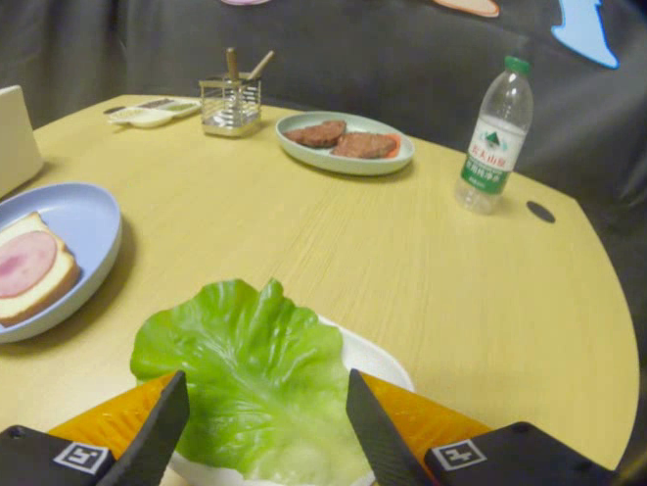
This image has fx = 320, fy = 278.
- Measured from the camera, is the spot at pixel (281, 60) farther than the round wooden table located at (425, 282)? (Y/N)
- Y
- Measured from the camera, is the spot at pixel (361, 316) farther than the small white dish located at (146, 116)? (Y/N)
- N
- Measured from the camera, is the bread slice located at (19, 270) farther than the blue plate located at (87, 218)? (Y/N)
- N
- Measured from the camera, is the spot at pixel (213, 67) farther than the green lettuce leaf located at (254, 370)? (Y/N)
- Y
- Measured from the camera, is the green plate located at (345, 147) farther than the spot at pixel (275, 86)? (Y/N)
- N
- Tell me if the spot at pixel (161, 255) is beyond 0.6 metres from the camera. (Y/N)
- N
